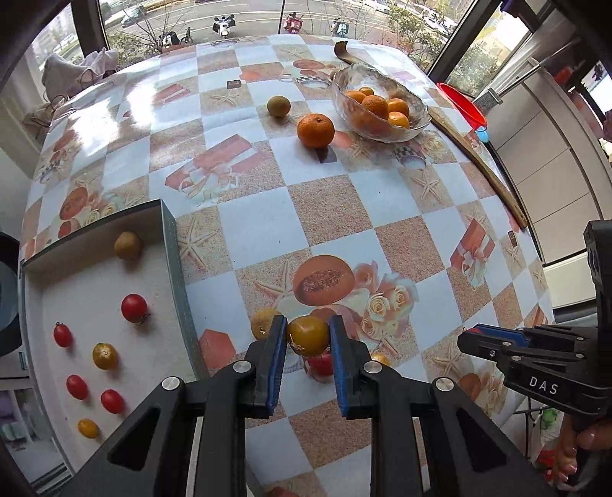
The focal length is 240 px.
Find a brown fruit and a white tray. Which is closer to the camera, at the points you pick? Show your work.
Brown fruit: at (306, 332), depth: about 10.9 cm
White tray: at (164, 347), depth: about 15.2 cm
Compare the depths: 10.9 < 15.2
Answer: brown fruit
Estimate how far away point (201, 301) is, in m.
0.17
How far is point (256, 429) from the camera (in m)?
0.15
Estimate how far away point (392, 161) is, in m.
0.25
